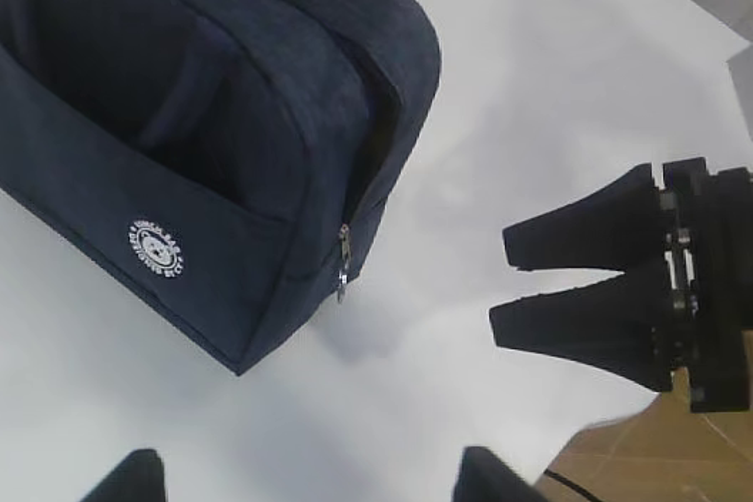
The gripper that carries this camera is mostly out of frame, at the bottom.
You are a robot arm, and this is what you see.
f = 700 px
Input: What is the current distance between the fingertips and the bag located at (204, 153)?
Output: 0.214 m
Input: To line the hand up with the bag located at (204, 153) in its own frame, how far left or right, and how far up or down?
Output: left: 0.043 m / up: 0.028 m
